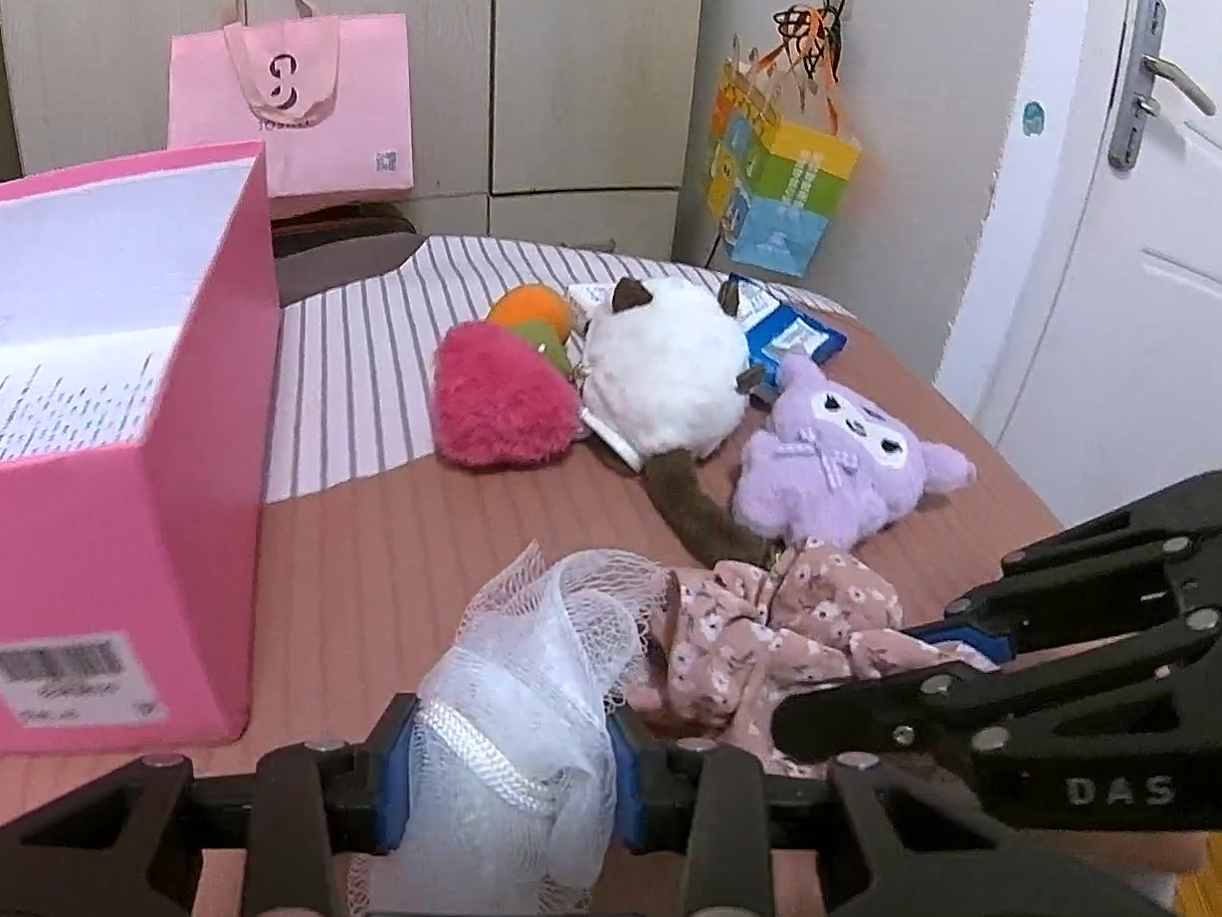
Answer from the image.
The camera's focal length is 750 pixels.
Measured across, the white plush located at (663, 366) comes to seven centimetres.
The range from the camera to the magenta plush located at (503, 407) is twenty-nine centimetres.
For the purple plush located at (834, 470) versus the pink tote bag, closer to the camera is the purple plush.
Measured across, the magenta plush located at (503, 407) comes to six centimetres.
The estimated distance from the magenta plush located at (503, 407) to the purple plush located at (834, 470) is thirteen centimetres.
